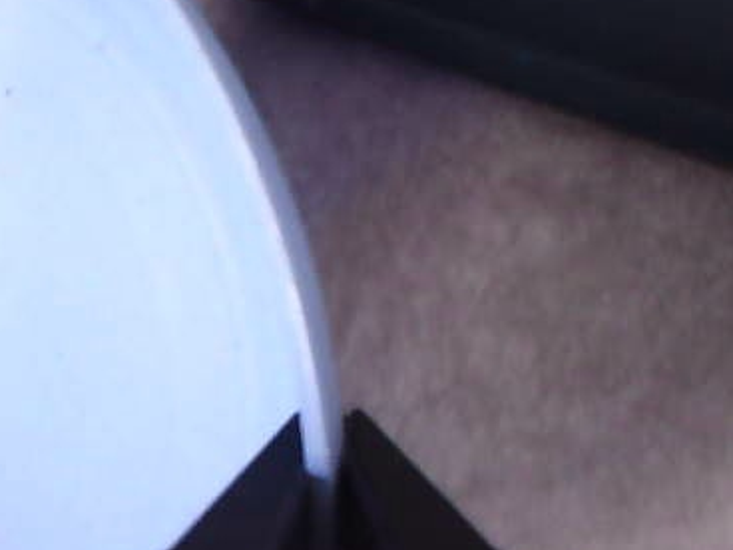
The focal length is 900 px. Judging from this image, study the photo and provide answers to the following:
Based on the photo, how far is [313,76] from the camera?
27.8 cm

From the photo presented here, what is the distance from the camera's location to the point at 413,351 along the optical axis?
0.837 feet

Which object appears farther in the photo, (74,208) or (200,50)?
(74,208)

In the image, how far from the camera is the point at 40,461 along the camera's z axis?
0.166 m

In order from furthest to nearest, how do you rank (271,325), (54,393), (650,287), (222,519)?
(650,287)
(54,393)
(271,325)
(222,519)

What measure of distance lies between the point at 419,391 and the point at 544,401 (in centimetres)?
3.4

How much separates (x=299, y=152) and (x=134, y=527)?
14.8 cm

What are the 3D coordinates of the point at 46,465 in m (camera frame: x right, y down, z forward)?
(-0.059, 0.035, 0.165)

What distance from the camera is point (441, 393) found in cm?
25.1

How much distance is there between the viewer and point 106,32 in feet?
0.441

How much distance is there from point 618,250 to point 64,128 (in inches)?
5.86

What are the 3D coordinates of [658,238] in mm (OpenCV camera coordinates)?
(75, -10, 234)

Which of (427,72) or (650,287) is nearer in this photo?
(650,287)

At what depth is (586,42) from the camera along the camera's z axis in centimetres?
24.5

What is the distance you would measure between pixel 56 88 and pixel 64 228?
0.078ft

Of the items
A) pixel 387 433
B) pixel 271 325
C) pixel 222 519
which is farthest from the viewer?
pixel 387 433

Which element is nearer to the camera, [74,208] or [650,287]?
[74,208]

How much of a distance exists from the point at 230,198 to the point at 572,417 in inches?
5.39

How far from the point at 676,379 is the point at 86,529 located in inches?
5.70

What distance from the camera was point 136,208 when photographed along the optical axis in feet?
0.466

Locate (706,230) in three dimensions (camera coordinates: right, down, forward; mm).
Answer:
(85, -11, 230)

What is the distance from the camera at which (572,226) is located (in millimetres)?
243

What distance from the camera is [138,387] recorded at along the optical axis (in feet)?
0.493
